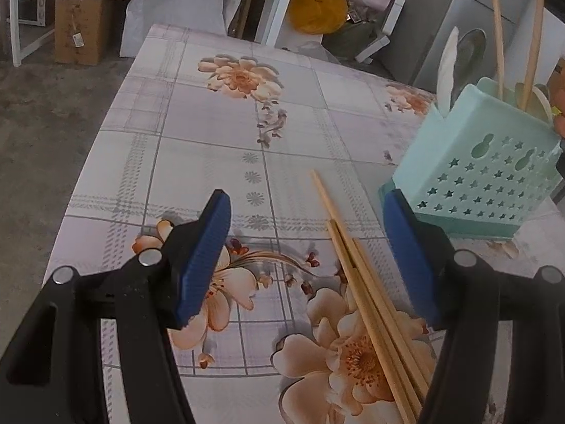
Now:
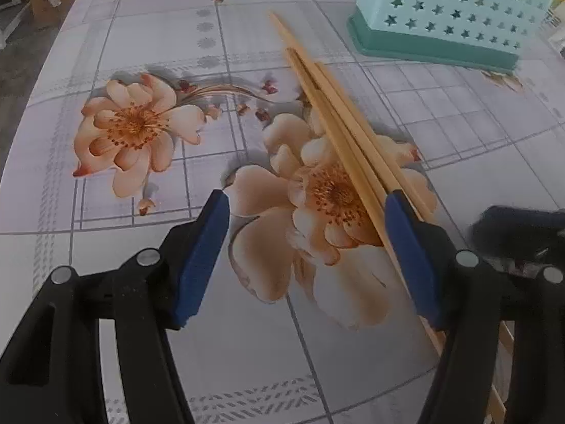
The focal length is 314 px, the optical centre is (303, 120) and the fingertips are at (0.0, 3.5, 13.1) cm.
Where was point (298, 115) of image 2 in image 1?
[336, 291]
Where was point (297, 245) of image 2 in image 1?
[331, 400]
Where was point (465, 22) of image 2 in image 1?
[482, 205]
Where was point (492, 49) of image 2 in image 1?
[498, 223]
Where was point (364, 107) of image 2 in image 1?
[388, 284]
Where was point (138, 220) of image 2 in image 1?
[199, 371]
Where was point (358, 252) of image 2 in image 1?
[376, 406]
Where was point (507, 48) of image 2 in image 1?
[512, 221]
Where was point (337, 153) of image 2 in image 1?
[366, 329]
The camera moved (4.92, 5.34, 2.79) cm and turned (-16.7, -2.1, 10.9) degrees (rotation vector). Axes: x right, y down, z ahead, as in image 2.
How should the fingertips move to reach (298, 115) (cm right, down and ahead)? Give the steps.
In image 1: (336, 291)
Lens distortion: too large to triangulate
Depth ≈ 18.7 cm
Right of the camera = (x − centre x) × depth ÷ focal length = (298 − 303) × 18.7 ÷ 314 = -0.3 cm
Down from the camera = (y − centre y) × depth ÷ focal length = (115 − 120) × 18.7 ÷ 314 = -0.3 cm
Offset = (right, down, depth) − fingertips = (-0.3, -0.3, 18.7) − (0.0, 3.5, 13.1) = (-0.3, -3.8, 5.6) cm
Between the fingers? no
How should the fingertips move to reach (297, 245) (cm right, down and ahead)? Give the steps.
In image 1: (331, 400)
Lens distortion: too large to triangulate
Depth ≈ 13.2 cm
Right of the camera ≈ -0.3 cm
Down from the camera ≈ 5.6 cm
Offset = (right, down, depth) − fingertips = (-0.3, 5.6, 13.2) − (0.0, 3.5, 13.1) = (-0.3, 2.1, 0.1) cm
Between the fingers? no
